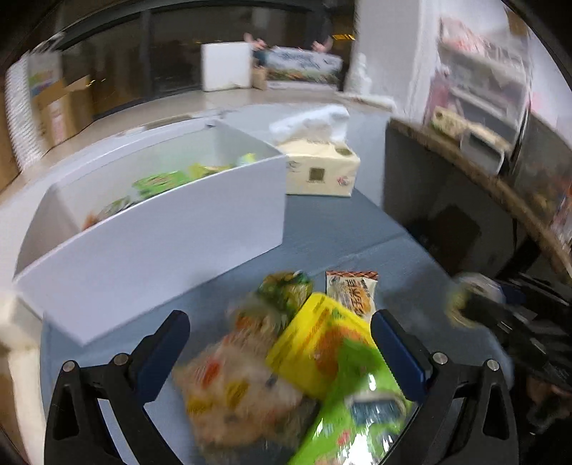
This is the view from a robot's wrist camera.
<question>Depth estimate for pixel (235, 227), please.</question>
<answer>0.207 m</answer>
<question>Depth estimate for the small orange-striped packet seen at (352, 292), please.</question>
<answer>0.211 m</answer>
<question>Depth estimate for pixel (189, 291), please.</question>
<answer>0.222 m</answer>
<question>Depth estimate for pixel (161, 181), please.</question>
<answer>0.260 m</answer>
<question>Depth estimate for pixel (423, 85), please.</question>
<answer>0.443 m</answer>
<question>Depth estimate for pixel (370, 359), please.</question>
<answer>0.146 m</answer>
